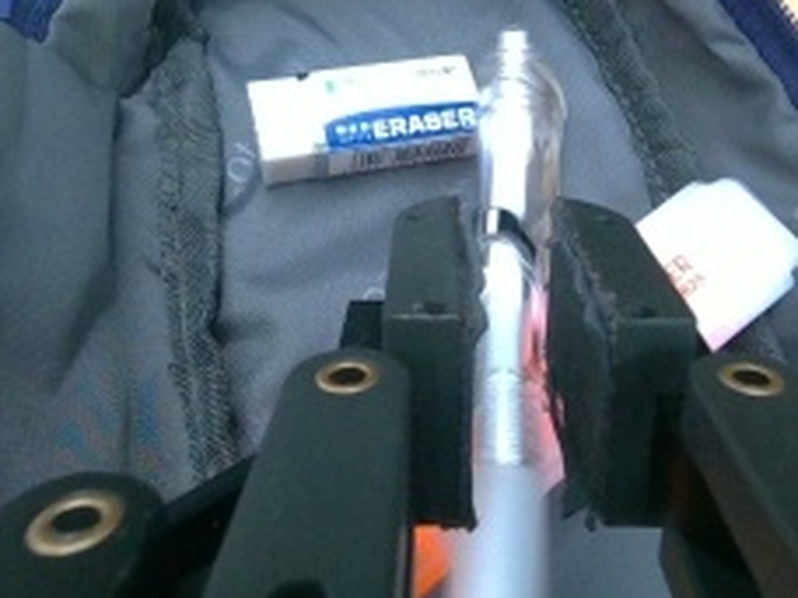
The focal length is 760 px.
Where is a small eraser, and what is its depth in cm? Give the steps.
Location: (729, 250)
Edge pixels: (676, 197), (766, 309)
Apparent size = √((766 − 676)² + (309 − 197)²) = 144 px
Physical size ≈ 2.4 cm
Distance = focal length × physical size / apparent size = 760 × 2.4 / 144 = 12.7 cm
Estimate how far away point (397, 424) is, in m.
0.069
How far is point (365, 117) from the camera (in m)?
0.139
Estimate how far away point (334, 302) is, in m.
0.136
